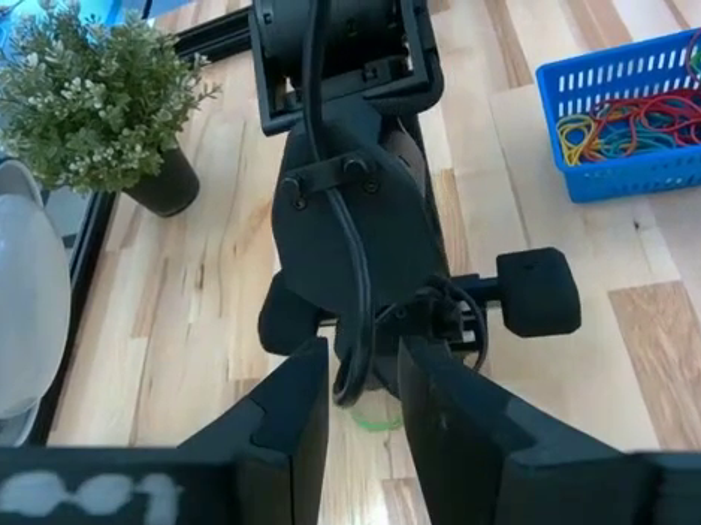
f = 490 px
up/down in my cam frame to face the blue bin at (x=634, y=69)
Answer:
up
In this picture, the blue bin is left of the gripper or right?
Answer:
right
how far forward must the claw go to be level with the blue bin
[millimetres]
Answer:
316
